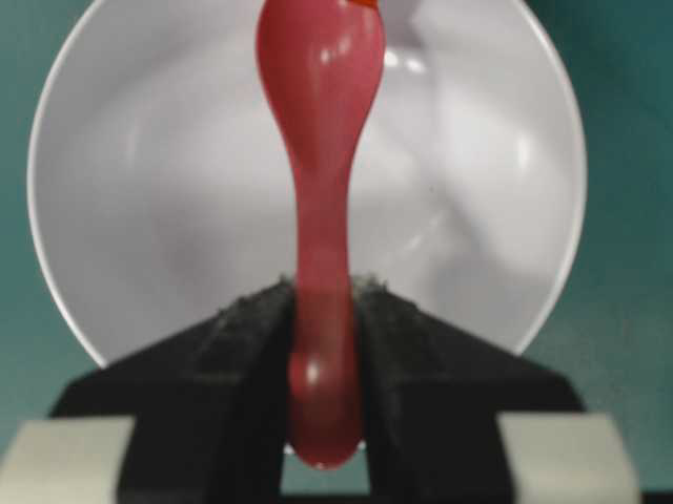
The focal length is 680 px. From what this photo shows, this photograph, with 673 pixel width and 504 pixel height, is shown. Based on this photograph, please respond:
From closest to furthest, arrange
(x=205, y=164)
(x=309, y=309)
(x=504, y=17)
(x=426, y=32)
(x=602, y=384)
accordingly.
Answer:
(x=309, y=309) < (x=504, y=17) < (x=426, y=32) < (x=205, y=164) < (x=602, y=384)

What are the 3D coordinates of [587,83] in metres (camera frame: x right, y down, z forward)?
(0.089, -0.062, 0.239)

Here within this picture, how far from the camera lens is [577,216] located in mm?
186

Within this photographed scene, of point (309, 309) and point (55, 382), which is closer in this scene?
point (309, 309)

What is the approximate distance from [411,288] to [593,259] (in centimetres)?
7.3

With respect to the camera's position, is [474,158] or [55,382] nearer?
[474,158]

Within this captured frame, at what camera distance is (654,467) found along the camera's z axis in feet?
0.912

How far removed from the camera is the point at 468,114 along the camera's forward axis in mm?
221

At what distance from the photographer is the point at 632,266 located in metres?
0.256

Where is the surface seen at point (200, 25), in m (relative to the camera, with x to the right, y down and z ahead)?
(-0.041, -0.074, 0.213)

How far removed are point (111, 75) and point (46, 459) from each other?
0.523ft

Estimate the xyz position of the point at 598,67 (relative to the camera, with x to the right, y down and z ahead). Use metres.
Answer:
(0.092, -0.067, 0.237)

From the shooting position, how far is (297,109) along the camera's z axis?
16.4 cm

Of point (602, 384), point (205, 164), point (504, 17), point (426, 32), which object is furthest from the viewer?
point (602, 384)

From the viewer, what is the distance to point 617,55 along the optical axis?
0.770ft

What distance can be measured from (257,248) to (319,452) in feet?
0.397

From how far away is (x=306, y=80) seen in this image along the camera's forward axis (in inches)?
6.45

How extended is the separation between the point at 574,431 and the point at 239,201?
0.613ft

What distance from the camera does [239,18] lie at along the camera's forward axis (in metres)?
0.215

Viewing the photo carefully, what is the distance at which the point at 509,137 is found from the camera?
20.8 centimetres

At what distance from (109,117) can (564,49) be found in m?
0.153

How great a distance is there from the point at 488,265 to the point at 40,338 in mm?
184
